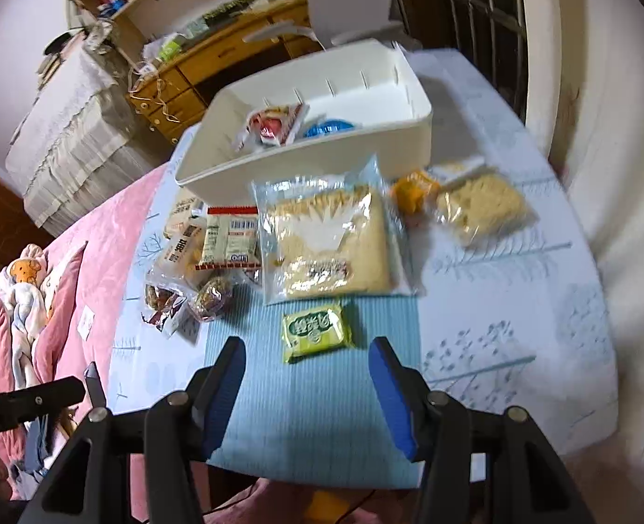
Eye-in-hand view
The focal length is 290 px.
more distant: pixel [429, 140] or pixel [175, 466]: pixel [429, 140]
distance from camera to pixel [418, 281] (inches): 10.1
distance pixel [332, 420] to pixel [76, 261] (inches): 43.8
far object pixel [332, 420] vs pixel [76, 261]: pixel [76, 261]
pixel [264, 140] range from camera (inches): 14.9
